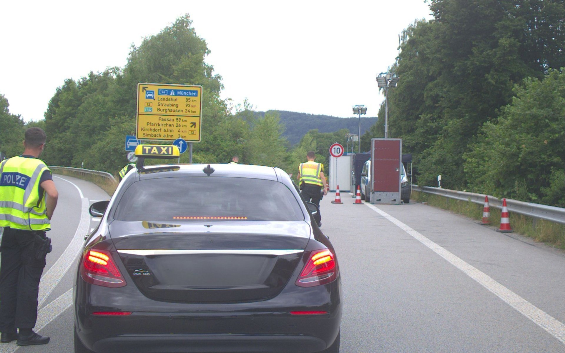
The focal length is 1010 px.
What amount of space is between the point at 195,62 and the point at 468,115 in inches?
1553

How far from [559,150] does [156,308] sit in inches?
760

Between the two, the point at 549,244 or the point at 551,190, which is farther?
the point at 551,190

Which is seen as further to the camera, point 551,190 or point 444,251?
point 551,190

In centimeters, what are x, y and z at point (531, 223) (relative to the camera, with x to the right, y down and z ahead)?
(571, 115, 2300)

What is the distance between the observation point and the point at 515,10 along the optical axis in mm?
42253

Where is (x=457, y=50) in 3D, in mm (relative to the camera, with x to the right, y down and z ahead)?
(7454, -5139, 42578)

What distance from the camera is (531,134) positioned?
25.7 m

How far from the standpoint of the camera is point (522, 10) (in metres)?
40.2

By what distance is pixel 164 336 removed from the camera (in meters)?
6.09

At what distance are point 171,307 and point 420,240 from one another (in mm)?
14319

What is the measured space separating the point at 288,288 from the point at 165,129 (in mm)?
45991

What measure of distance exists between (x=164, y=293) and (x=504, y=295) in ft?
21.5

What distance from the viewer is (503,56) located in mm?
40176

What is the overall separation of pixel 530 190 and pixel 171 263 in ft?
61.9

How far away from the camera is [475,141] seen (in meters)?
43.6

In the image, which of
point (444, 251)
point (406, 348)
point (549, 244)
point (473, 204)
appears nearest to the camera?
point (406, 348)

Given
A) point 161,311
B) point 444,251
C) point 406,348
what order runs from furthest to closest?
point 444,251 → point 406,348 → point 161,311

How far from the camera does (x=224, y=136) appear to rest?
60835 mm

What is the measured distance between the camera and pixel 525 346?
8533 millimetres

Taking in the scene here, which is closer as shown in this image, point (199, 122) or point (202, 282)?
point (202, 282)

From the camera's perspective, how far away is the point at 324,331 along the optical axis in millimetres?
6155

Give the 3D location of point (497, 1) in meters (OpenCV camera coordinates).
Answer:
(8.76, -6.91, 40.78)
